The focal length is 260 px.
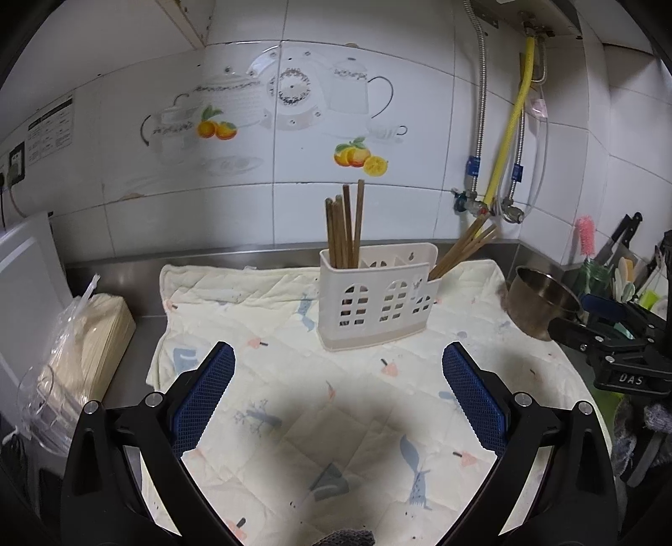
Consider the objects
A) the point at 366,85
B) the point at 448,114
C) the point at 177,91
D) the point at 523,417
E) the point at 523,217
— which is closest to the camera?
the point at 523,417

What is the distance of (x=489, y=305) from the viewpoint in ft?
1.69

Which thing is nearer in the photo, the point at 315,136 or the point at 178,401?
the point at 178,401

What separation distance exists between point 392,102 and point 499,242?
437mm

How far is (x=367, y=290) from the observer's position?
34.3 cm

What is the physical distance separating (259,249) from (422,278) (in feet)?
0.88

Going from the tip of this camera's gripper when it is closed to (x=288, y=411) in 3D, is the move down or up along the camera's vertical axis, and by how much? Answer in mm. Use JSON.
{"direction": "down", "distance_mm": 138}

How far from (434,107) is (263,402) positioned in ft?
1.84

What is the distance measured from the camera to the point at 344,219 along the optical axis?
264 mm

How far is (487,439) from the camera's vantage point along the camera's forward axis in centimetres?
6.2

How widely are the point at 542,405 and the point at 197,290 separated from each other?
1.957 ft

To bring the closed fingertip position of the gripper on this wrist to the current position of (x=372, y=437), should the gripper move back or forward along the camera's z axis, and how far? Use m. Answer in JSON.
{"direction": "forward", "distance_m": 0.127}

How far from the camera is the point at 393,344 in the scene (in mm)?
403

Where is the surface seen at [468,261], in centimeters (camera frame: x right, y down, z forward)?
(30.6, -2.4, 55.8)

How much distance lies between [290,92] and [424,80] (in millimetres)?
248

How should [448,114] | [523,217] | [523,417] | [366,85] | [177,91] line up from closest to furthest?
1. [523,417]
2. [177,91]
3. [366,85]
4. [448,114]
5. [523,217]

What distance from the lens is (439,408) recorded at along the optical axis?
0.29 meters

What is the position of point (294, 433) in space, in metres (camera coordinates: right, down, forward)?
(-0.051, 0.188, 0.256)

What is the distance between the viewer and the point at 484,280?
0.57 meters

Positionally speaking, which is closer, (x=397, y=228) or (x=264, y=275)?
(x=264, y=275)

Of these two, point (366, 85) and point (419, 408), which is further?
point (366, 85)

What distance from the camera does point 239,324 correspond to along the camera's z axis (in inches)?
15.95

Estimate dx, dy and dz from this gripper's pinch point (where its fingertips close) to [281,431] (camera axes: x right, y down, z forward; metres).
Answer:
(-0.066, 0.152, 0.124)

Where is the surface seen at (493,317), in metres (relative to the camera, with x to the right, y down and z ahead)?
(0.330, 0.098, 0.475)

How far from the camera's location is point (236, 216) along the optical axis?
1.333ft

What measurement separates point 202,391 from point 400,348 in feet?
1.18

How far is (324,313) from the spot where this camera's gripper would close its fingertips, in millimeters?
240
